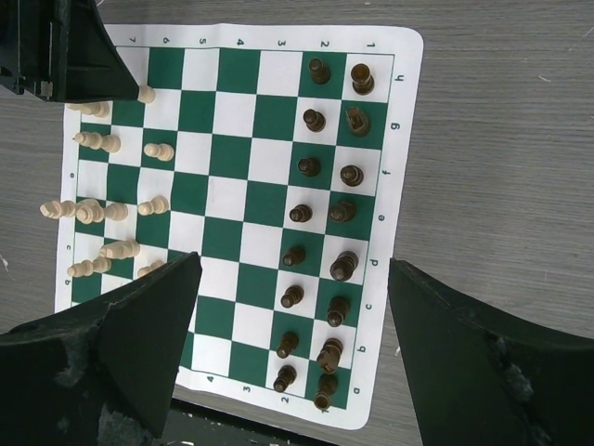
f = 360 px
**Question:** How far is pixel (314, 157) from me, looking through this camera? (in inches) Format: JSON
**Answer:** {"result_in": 11.9}

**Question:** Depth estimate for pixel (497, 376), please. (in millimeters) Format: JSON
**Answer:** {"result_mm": 68}

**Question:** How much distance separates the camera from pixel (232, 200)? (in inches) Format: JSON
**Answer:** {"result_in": 12.8}

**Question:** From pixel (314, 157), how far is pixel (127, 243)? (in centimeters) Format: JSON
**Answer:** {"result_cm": 19.2}

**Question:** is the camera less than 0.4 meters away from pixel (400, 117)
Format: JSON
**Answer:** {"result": true}

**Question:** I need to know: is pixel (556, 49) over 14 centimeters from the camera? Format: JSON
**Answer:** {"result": true}

